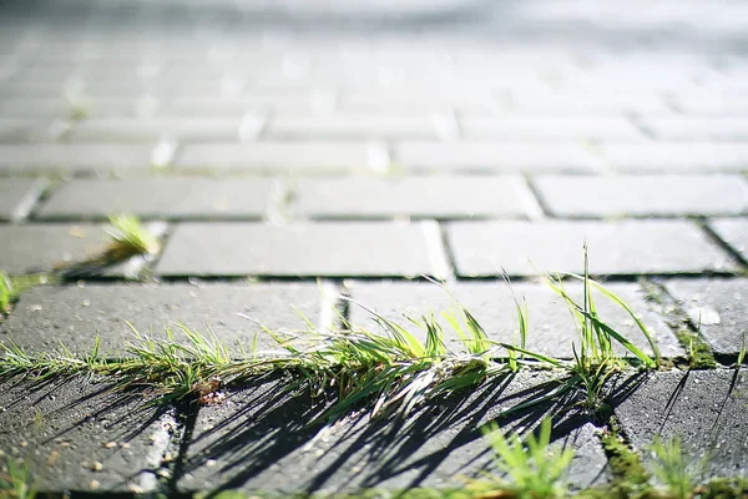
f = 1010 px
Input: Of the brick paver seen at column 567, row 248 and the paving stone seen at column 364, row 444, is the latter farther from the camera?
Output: no
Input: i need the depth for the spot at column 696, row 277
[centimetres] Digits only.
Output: 63.3
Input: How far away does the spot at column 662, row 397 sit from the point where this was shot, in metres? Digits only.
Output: 0.524
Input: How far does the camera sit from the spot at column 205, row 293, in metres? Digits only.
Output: 0.623
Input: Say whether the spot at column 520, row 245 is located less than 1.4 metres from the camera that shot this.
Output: yes
